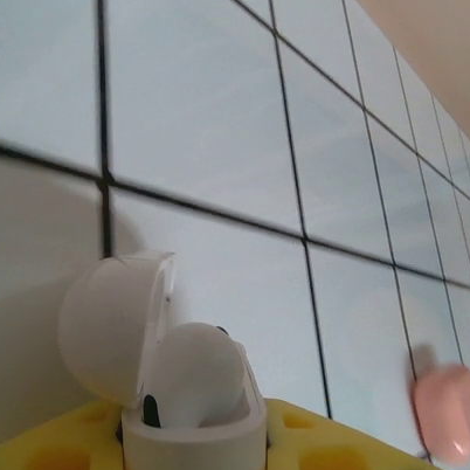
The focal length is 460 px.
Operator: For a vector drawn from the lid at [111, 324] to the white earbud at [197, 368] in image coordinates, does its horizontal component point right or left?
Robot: right
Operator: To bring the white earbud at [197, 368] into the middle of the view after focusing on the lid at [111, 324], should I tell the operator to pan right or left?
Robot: right
